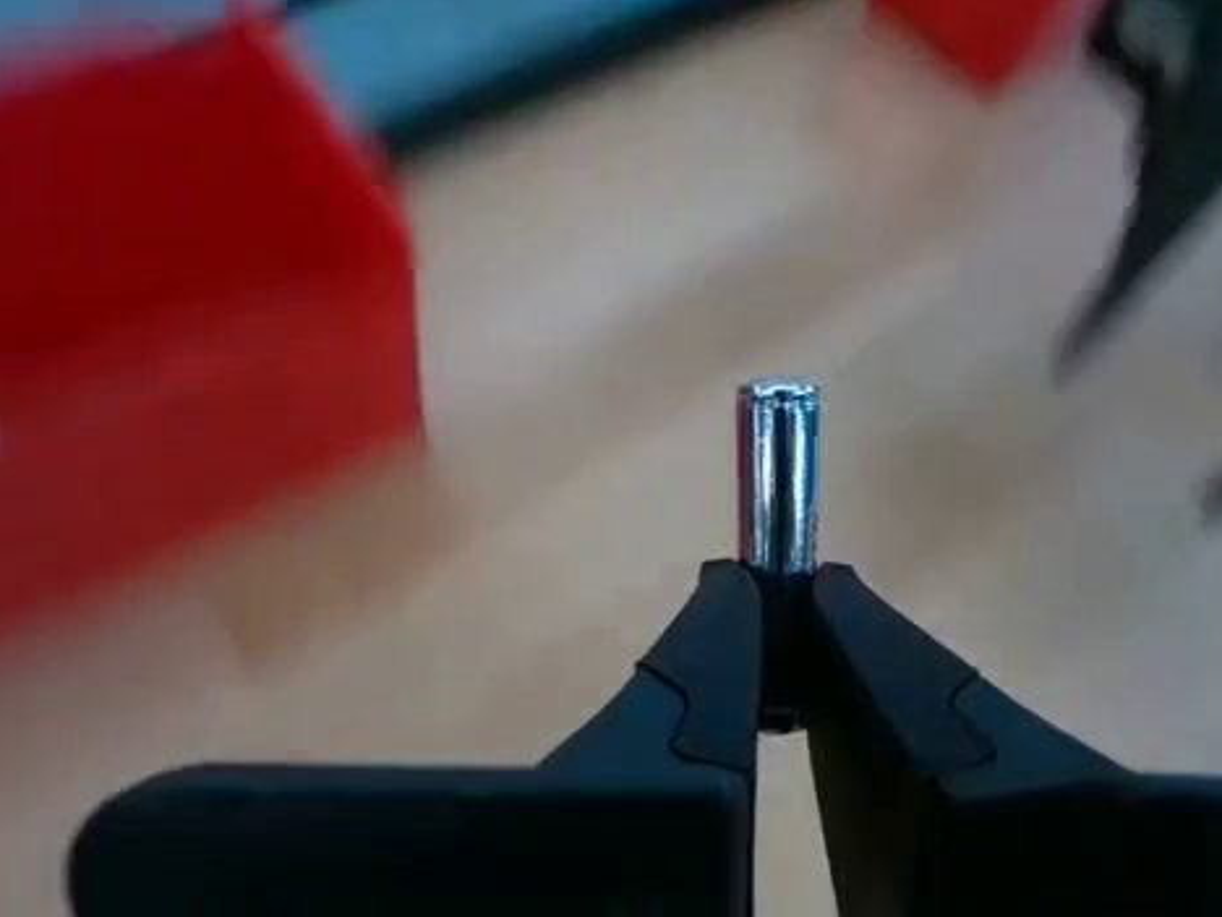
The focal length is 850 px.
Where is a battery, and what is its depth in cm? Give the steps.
Location: (782, 474)
Opposite edges: (779, 380), (779, 573)
Apparent size = 573 − 380 = 193 px
True size ≈ 2.2 cm
Distance = focal length × true size / apparent size = 850 × 2.2 / 193 = 9.7 cm
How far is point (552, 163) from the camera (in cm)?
33.4
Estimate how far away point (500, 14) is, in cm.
34.8
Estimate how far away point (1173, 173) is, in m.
0.208
